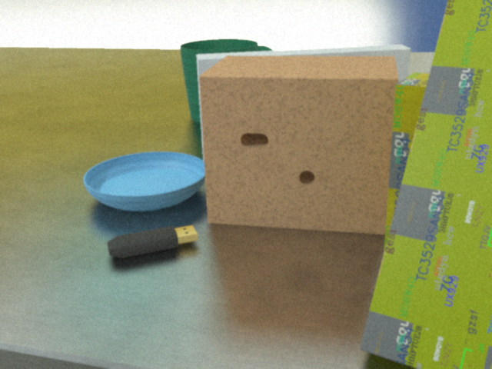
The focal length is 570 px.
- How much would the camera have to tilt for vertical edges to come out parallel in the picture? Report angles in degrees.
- 22 degrees
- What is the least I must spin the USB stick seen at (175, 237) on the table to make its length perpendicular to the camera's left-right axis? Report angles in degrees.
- 71 degrees
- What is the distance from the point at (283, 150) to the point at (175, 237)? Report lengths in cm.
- 8.0 centimeters
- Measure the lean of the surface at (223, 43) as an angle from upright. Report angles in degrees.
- 2 degrees
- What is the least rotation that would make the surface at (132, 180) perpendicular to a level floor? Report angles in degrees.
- 90 degrees
